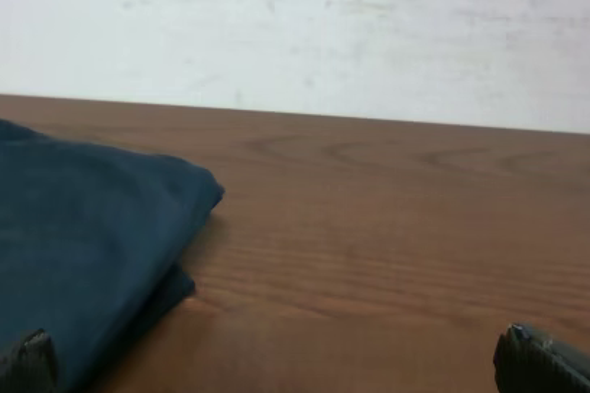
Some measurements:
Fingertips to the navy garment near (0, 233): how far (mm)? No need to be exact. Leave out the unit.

228

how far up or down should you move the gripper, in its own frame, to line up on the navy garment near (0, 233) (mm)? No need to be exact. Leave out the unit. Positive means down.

67

